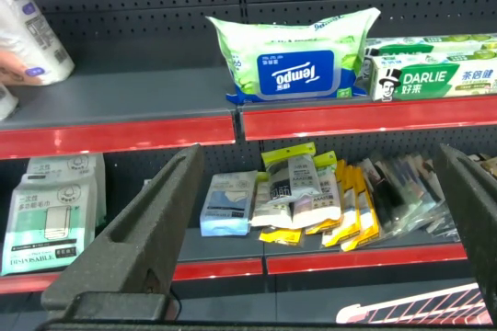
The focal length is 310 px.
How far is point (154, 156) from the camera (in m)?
0.86
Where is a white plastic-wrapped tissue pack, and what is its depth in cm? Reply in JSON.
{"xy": [35, 60], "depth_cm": 46.7}
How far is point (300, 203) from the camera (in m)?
0.77
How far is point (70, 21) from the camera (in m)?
0.60
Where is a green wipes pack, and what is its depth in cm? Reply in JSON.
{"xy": [291, 62], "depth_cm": 36.5}
